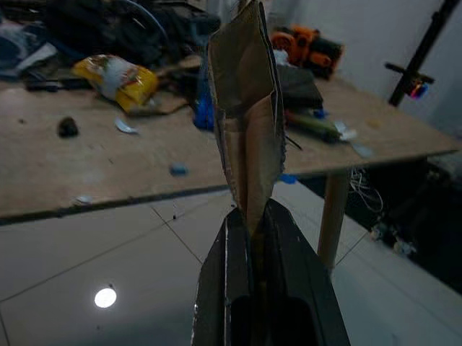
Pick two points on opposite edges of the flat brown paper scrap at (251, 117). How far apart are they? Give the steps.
Physical size ≈ 2.7 cm
Edge pixels: (214, 121), (284, 114)
Size in the image = √((284 - 214)² + (121 - 114)²) = 70 px
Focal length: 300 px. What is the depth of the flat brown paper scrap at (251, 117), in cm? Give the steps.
Depth = focal length · physical size / size in the image = 300 · 2.7 / 70 = 11.6 cm
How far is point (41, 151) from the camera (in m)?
0.339
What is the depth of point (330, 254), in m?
0.762
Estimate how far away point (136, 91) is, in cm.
41.3
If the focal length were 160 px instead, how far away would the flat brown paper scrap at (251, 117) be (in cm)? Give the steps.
Depth = focal length · physical size / size in the image = 160 · 2.7 / 70 = 6.2 cm
